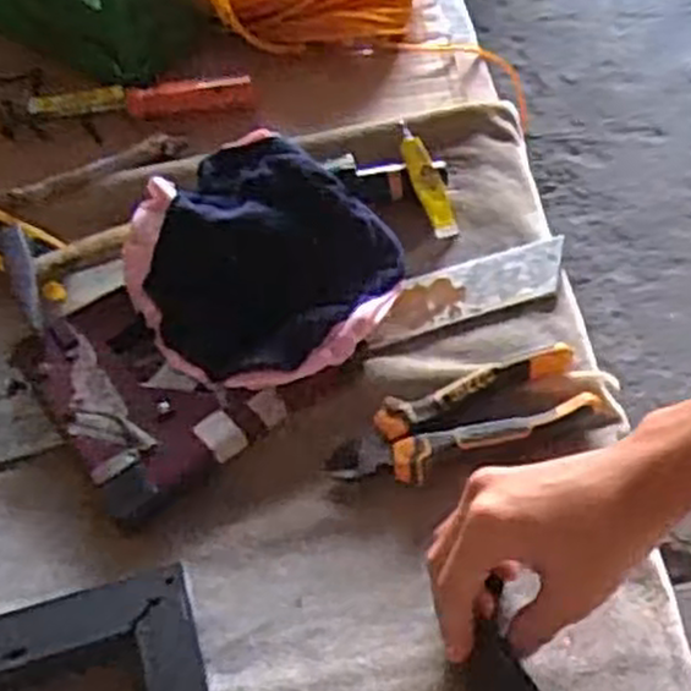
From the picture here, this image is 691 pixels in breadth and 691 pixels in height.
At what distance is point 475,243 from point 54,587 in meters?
0.32

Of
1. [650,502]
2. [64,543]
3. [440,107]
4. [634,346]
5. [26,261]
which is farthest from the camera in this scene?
[634,346]

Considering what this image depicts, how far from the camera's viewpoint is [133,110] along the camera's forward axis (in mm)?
661

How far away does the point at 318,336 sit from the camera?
1.783 feet

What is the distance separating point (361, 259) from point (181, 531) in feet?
0.60

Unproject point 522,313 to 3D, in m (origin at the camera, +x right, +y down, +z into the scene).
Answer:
(0.109, -0.019, 0.585)

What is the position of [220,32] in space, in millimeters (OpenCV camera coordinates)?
(-88, -222, 690)

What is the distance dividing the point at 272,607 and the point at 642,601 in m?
0.19

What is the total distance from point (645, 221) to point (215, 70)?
1.18 metres

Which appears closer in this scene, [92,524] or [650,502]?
[650,502]

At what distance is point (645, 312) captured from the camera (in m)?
1.59

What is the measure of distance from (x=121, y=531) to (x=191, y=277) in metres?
0.14

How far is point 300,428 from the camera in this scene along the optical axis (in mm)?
529

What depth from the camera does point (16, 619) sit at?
46.5 cm

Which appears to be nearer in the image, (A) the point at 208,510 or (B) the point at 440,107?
(A) the point at 208,510

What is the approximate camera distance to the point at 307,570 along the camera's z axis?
0.50 metres

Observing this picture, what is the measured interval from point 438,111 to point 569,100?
1298 mm

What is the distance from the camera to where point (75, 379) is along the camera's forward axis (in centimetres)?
53.4

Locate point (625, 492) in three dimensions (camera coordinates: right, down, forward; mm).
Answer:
(122, 64, 412)

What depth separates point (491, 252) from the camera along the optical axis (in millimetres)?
608

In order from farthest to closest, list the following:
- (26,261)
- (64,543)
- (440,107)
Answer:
1. (440,107)
2. (26,261)
3. (64,543)

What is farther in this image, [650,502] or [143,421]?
[143,421]

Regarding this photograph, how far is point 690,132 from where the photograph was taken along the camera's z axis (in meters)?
1.79
